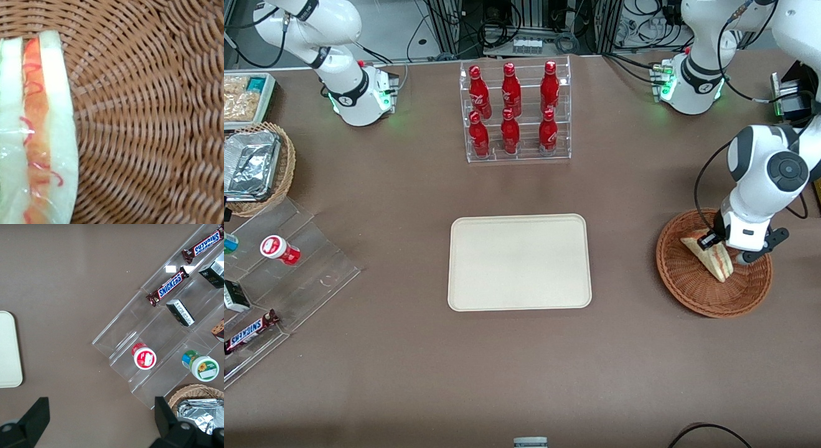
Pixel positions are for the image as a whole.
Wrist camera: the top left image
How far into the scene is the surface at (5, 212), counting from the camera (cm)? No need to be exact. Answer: 13
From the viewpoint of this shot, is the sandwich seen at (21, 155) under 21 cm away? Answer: Yes.
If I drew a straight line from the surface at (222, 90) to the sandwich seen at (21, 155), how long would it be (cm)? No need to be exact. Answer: 14
